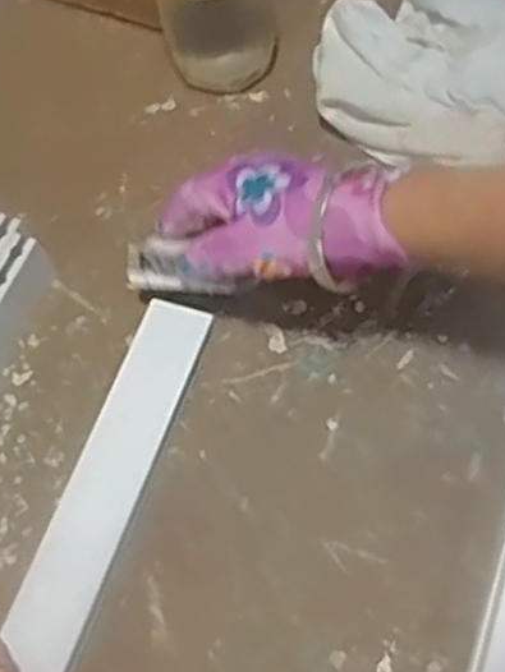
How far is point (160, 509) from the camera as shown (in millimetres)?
466

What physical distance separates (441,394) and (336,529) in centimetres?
10.0

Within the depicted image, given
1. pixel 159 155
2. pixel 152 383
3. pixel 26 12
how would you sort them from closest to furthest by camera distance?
pixel 152 383 < pixel 159 155 < pixel 26 12

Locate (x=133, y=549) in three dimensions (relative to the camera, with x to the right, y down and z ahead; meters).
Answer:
(-0.064, 0.117, 0.460)

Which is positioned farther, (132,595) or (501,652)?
(132,595)

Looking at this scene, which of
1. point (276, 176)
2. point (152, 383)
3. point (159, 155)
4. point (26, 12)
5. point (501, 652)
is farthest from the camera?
point (26, 12)

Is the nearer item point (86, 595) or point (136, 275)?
point (86, 595)

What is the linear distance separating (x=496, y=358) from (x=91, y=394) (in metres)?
0.24

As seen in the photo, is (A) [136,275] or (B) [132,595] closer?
(B) [132,595]

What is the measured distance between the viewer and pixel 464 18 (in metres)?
0.54

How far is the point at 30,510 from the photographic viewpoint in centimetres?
48.0

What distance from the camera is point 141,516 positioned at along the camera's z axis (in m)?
0.47

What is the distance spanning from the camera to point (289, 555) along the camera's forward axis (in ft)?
1.48

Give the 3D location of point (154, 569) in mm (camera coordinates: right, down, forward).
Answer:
(-52, 126, 455)

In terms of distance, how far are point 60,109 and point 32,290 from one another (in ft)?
0.49

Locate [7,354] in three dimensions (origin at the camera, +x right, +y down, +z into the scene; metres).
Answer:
(-0.148, 0.011, 0.519)

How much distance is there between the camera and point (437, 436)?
46.5 cm

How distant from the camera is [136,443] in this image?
18.89 inches

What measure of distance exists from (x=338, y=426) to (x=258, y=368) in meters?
0.06

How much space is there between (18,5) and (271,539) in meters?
0.45

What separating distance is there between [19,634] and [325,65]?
39.4 cm

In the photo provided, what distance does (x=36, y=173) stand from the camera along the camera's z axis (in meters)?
0.58

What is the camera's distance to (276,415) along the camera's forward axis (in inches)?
19.12
